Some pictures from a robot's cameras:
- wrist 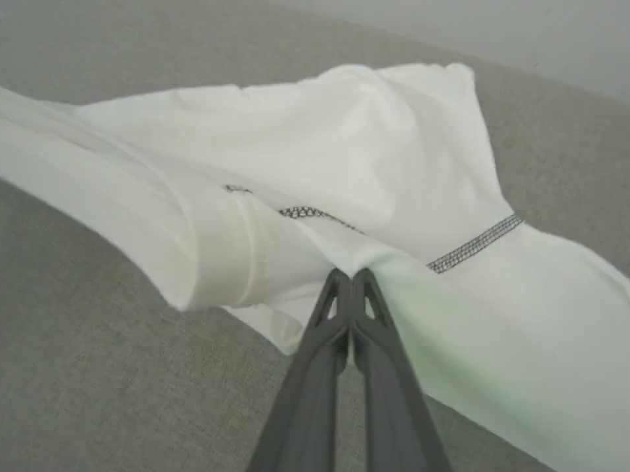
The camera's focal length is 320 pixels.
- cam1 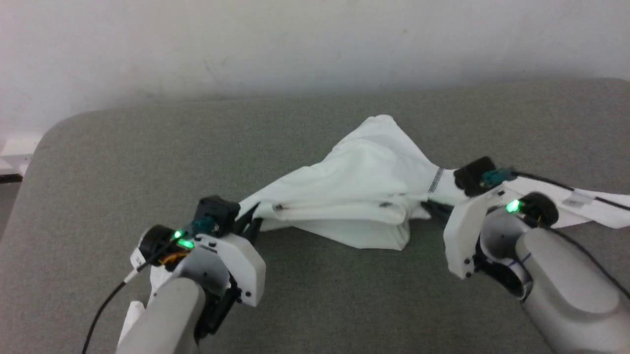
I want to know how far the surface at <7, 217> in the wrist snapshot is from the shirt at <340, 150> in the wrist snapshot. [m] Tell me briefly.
My estimate is 0.244 metres.
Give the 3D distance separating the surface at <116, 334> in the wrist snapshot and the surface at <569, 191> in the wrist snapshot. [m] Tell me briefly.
About 0.311 metres, straight-line.
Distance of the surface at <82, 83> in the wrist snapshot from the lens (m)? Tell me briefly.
Somewhere near 0.314 metres.
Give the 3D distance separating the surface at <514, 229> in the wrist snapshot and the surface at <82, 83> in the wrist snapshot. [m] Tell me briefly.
roughly 0.389 metres
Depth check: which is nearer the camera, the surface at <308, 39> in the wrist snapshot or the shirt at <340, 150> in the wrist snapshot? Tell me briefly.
The shirt at <340, 150> in the wrist snapshot, I think.
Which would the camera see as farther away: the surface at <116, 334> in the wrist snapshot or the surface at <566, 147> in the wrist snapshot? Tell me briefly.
The farther one is the surface at <566, 147> in the wrist snapshot.
